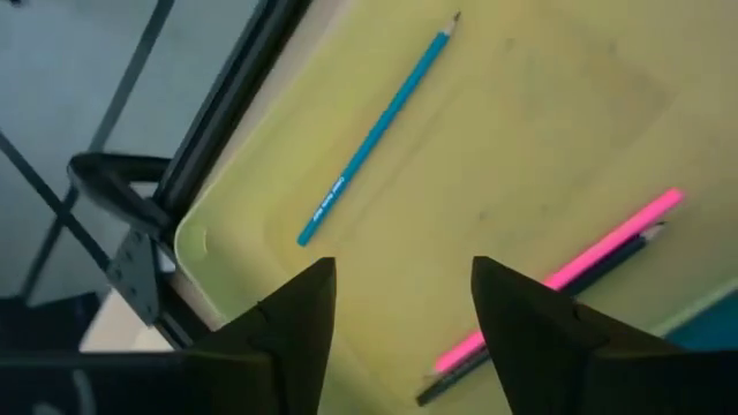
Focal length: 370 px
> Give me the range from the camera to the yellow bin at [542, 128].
roughly 8.2 inches
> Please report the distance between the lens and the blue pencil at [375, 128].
roughly 9.4 inches
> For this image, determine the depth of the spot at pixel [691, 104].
roughly 7.2 inches
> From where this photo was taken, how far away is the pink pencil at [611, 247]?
roughly 7.7 inches
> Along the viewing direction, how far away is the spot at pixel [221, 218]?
roughly 11.2 inches
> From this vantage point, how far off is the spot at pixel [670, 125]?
roughly 7.4 inches
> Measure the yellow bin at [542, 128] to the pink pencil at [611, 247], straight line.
roughly 2.9 inches
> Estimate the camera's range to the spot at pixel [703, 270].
roughly 7.3 inches
